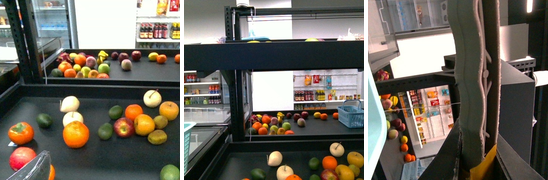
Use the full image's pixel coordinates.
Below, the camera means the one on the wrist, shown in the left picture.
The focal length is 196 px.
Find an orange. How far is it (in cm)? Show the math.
Pixel: (143, 124)
Edge pixels: (142, 114), (146, 135)
Size in pixels = √((146 − 142)² + (135 − 114)²) = 21 px
Actual size ≈ 8.8 cm
Depth = focal length × actual size ÷ size in pixels = 196 × 8.8 ÷ 21 = 82.1 cm
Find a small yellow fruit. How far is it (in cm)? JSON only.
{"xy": [152, 56], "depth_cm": 166.9}
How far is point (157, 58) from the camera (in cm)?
162.7
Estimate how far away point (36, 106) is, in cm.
99.0
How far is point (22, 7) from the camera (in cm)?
90.5
